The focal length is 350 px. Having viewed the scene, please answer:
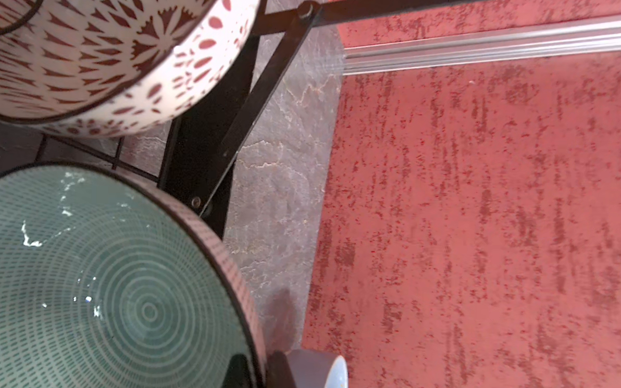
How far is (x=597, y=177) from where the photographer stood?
0.527 metres

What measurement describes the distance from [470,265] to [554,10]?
35.8 centimetres

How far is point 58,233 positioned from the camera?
111 millimetres

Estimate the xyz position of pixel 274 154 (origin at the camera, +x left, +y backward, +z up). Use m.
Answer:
(0.042, -0.381, 0.041)

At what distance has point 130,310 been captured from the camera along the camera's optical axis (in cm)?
13.2

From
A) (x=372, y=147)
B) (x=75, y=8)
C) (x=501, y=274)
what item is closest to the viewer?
(x=75, y=8)

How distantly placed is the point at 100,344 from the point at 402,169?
53.0cm

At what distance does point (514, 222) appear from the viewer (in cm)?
53.6

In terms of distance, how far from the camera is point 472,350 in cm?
50.6

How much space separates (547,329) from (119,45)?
55.1 cm

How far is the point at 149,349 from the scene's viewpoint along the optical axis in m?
0.133

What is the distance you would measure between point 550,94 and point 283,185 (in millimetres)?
431

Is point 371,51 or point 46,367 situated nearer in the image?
point 46,367

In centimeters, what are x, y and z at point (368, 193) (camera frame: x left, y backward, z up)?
(-9.0, -60.6, 0.3)

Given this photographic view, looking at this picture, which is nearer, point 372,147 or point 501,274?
point 501,274

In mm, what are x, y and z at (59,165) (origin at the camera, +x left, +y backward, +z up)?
(68, -85, 7)

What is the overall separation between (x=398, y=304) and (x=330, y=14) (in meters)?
0.452

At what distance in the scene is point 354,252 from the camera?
1.915 ft

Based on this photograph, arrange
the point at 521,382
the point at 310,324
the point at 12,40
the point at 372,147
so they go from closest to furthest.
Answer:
the point at 12,40, the point at 521,382, the point at 310,324, the point at 372,147

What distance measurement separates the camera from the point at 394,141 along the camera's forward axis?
2.036 ft

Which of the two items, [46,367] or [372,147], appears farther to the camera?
[372,147]

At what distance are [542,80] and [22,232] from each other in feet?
2.194

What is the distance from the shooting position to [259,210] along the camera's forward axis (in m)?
0.356
